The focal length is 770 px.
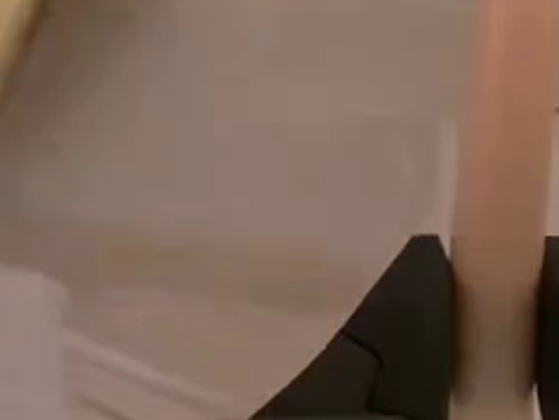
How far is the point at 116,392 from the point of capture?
191 mm

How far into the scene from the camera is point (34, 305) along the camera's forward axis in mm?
185

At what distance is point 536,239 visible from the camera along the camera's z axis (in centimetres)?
9.5

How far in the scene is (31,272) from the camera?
180mm

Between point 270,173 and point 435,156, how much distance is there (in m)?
0.033

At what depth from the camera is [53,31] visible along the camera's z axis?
0.151 meters

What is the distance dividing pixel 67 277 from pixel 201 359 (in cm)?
3.4

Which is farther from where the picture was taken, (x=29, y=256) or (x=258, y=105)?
(x=29, y=256)

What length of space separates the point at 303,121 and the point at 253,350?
5.6cm

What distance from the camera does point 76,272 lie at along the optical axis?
177 mm

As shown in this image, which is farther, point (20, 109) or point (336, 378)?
point (20, 109)

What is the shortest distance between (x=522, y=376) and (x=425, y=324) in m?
0.029

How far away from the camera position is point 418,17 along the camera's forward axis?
13.1 centimetres

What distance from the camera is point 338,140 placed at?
146mm

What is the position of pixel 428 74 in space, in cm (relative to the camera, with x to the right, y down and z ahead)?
(2.7, -2.4, 13.5)

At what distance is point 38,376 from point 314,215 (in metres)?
0.081

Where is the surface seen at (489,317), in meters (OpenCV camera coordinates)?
(0.027, 0.014, 0.097)

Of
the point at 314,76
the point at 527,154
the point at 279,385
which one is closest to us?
the point at 527,154

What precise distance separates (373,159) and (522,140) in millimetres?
55

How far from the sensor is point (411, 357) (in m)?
0.071

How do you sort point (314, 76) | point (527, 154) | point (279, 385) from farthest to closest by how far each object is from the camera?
point (279, 385), point (314, 76), point (527, 154)

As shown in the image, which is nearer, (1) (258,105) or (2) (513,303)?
(2) (513,303)

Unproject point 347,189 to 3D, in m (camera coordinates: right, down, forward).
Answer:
(0.014, -0.004, 0.150)
